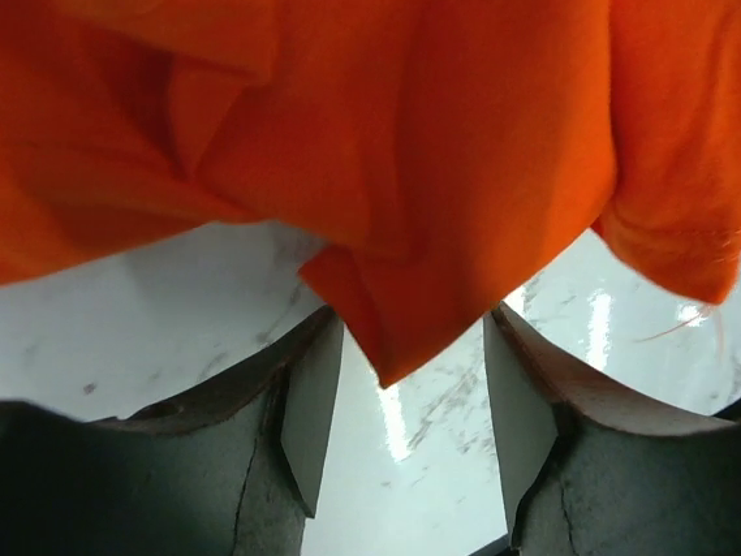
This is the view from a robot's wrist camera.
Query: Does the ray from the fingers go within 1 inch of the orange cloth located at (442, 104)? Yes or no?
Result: No
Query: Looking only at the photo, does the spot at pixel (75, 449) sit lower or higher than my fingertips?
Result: Lower
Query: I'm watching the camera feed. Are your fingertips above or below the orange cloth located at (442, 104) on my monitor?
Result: Below
